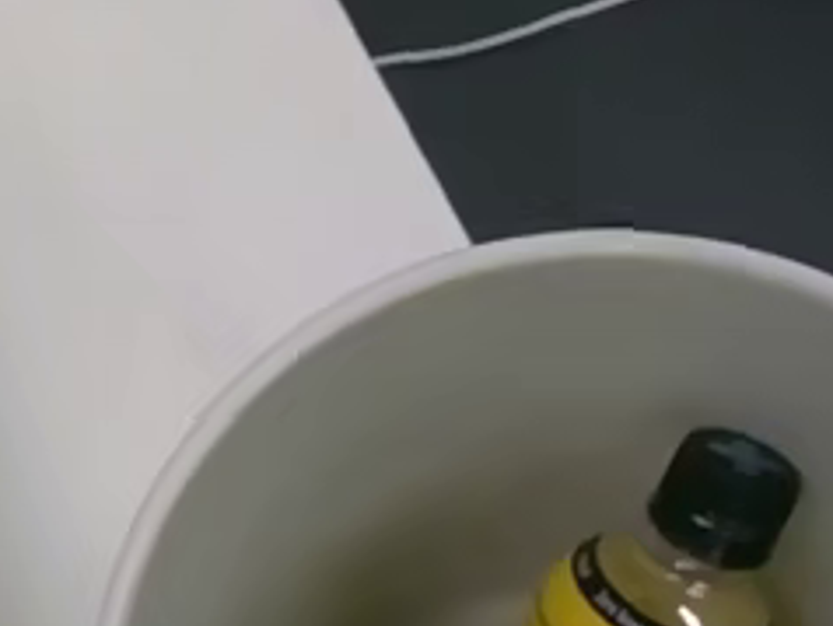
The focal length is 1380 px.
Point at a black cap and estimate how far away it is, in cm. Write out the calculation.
Pixel: (715, 494)
Opposite edges: (667, 468), (783, 526)
Size in pixels = √((783 − 667)² + (526 − 468)²) = 130 px
True size ≈ 3.0 cm
Distance = focal length × true size ÷ size in pixels = 1380 × 3.0 ÷ 130 = 31.8 cm
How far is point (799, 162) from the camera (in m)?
1.34
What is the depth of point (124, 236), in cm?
57.0
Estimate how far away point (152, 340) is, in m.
0.55
